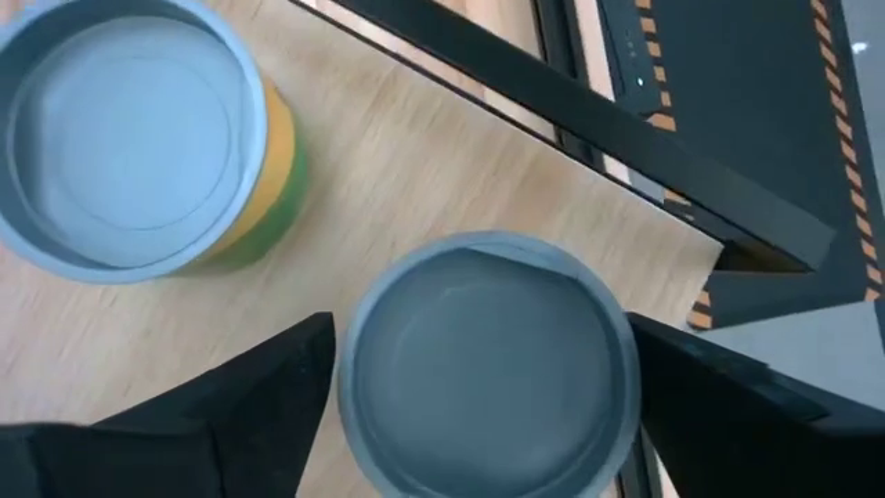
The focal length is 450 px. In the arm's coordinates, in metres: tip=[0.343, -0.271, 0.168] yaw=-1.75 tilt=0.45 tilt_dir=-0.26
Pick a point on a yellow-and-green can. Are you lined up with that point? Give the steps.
Yellow-and-green can: pixel (123, 132)
Going straight down, the gripper lands at: (484, 329)
Gap right in the picture: about -0.084 m
Gap up in the picture: about 0.046 m
Picture right, in the arm's axes = (cos(yaw), sin(yaw)) = (cos(-1.75), sin(-1.75)) = (-0.178, -0.984)
Picture up, in the arm's axes = (-sin(yaw), cos(yaw)) = (0.984, -0.178)
Move = gap right * picture right + gap up * picture up = -0.084 * (-0.178, -0.984) + 0.046 * (0.984, -0.178) = (0.060, 0.074) m
Target = tip + move = (0.343, -0.271) + (0.060, 0.074) = (0.403, -0.197) m
Distance to move = sqrt(0.060^2 + 0.074^2) = 0.095 m
Lined up (within 0.02 m)? 0.095 >= 0.02, so no
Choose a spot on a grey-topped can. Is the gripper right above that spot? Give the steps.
Grey-topped can: pixel (487, 363)
Going straight down, the gripper lands at: (484, 329)
Gap right in the picture: about 0.000 m
Gap up in the picture: about -0.007 m
Picture right, in the arm's axes = (cos(yaw), sin(yaw)) = (cos(-1.75), sin(-1.75)) = (-0.178, -0.984)
Picture up, in the arm's axes = (-sin(yaw), cos(yaw)) = (0.984, -0.178)
Move = gap right * picture right + gap up * picture up = 0.000 * (-0.178, -0.984) + (-0.007) * (0.984, -0.178) = (-0.007, 0.001) m
Target = tip + move = (0.343, -0.271) + (-0.007, 0.001) = (0.336, -0.270) m
Distance to move = sqrt((-0.007)^2 + 0.001^2) = 0.007 m
Lined up (within 0.02 m)? 0.007 < 0.02, so yes
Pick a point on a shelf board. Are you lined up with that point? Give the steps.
Shelf board: pixel (416, 152)
Going straight down, the gripper lands at: (484, 329)
Gap right in the picture: about -0.017 m
Gap up in the picture: about 0.051 m
Picture right, in the arm's axes = (cos(yaw), sin(yaw)) = (cos(-1.75), sin(-1.75)) = (-0.178, -0.984)
Picture up, in the arm's axes = (-sin(yaw), cos(yaw)) = (0.984, -0.178)
Move = gap right * picture right + gap up * picture up = -0.017 * (-0.178, -0.984) + 0.051 * (0.984, -0.178) = (0.053, 0.008) m
Target = tip + move = (0.343, -0.271) + (0.053, 0.008) = (0.396, -0.263) m
Distance to move = sqrt(0.053^2 + 0.008^2) = 0.054 m
Lined up (within 0.02 m)? 0.054 >= 0.02, so no
